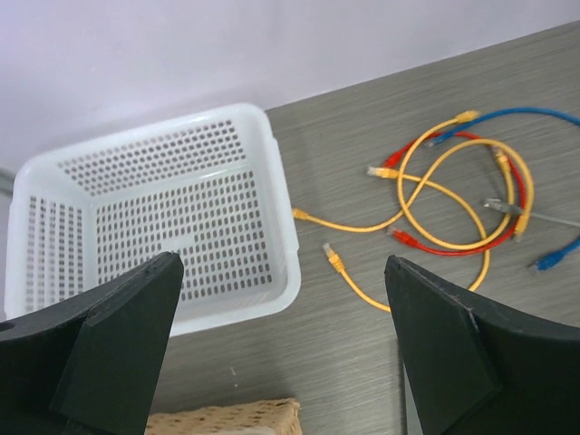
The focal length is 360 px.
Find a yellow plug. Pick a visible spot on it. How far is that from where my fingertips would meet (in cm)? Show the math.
Where the fingertips would meet: at (282, 263), depth: about 14.9 cm
Yellow plug: at (333, 257), depth: about 47.9 cm
Ahead = object depth - fingertip depth = 47.9 - 14.9 = 33.0 cm
Right of the fingertips: about 6.0 cm
Down from the fingertips: about 3.3 cm
Total distance = sqrt(ahead^2 + right^2 + down^2) = sqrt(33.0^2 + 6.0^2 + 3.3^2) = 33.7 cm
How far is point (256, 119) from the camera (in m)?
0.44
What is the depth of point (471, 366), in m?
0.08
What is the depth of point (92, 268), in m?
0.52
